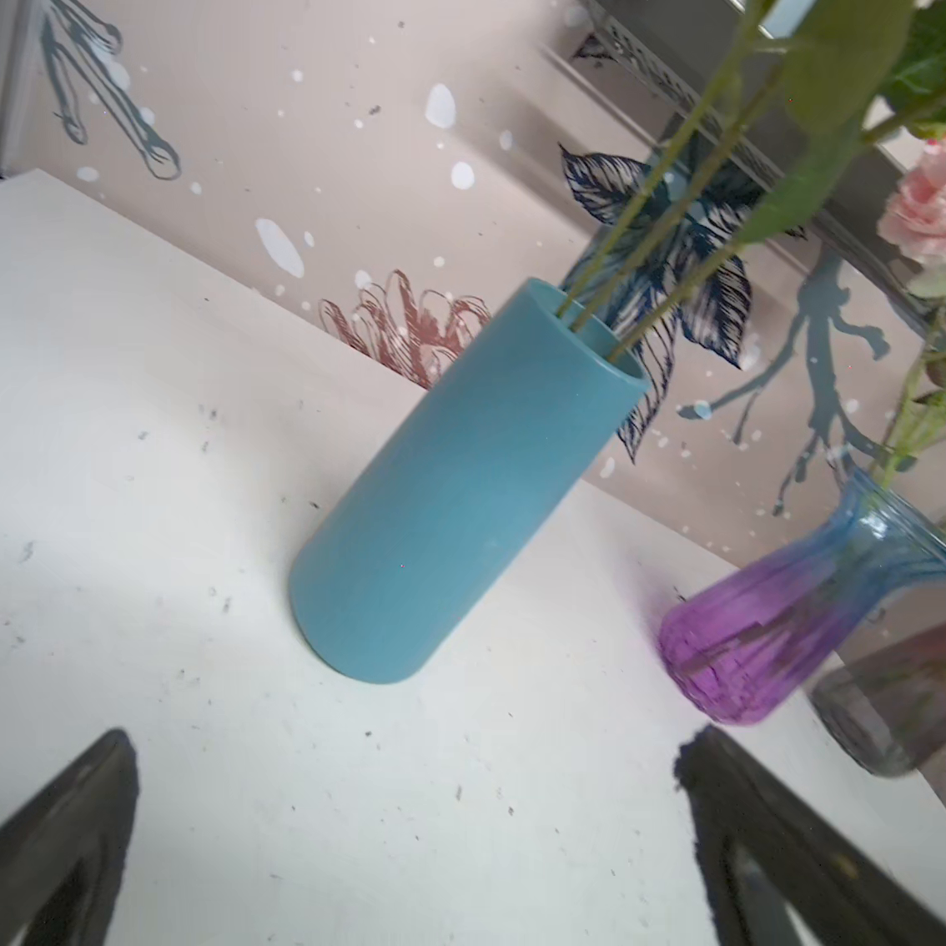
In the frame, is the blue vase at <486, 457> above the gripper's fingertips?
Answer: Yes.
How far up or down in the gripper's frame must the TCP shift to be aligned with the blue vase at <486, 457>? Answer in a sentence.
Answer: The up/down offset of the blue vase at <486, 457> from the tool axis, in the gripper's frame, is 3 cm down.
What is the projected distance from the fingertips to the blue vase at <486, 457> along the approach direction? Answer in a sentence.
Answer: Ignoring sideways offset, the blue vase at <486, 457> is ahead of the fingertips along the gripper's axis by 16 cm.
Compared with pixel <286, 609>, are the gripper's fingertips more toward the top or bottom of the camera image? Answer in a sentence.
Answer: The gripper's fingertips are nearer the bottom of the camera image than pixel <286, 609>.
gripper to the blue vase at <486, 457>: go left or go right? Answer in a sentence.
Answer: To bring the tool in line with the blue vase at <486, 457>, nudge it right.
